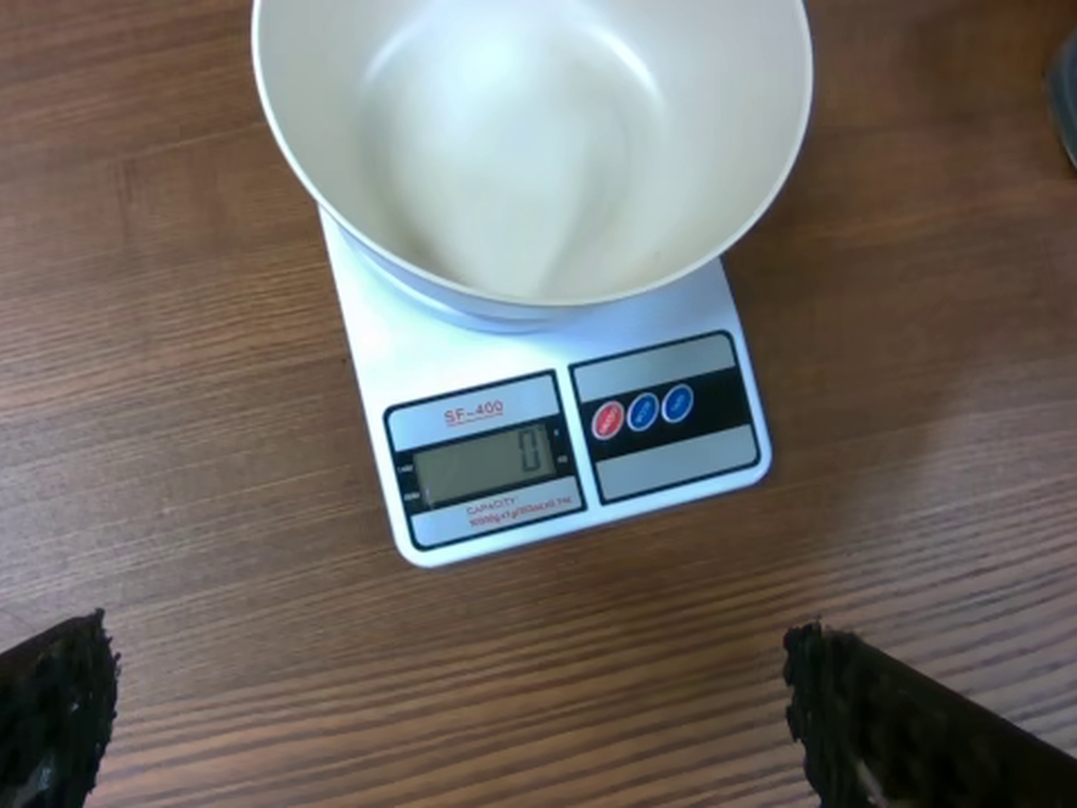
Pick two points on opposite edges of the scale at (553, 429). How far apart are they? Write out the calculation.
True size ≈ 15.0 cm
Edge pixels: (363, 395), (734, 308)
Size in the image = sqrt((734 - 363)^2 + (395 - 308)^2) = 381 px
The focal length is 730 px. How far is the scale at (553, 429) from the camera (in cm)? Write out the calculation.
Depth = focal length * true size / size in the image = 730 * 15.0 / 381 = 28.7 cm
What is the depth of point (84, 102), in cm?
30.8
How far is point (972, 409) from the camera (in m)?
0.314
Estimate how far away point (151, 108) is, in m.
0.310
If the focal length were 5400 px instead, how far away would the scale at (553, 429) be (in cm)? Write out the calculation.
Depth = focal length * true size / size in the image = 5400 * 15.0 / 381 = 212.6 cm
